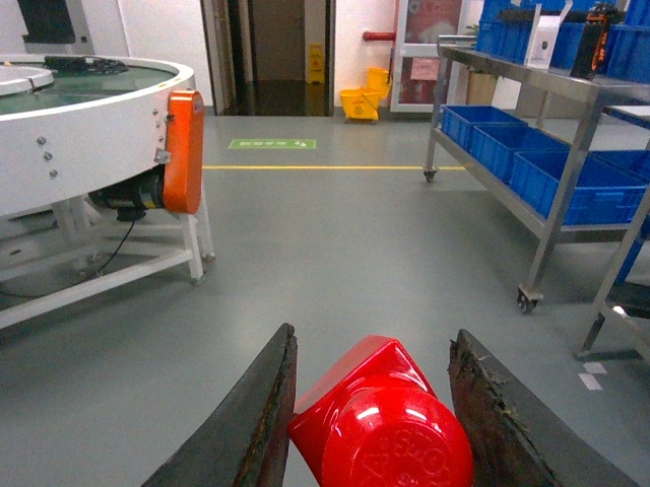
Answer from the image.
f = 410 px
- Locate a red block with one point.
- (x=382, y=426)
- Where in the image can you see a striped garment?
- This image doesn't seem to have a striped garment in it.
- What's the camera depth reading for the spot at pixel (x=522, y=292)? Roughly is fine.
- 1.7m
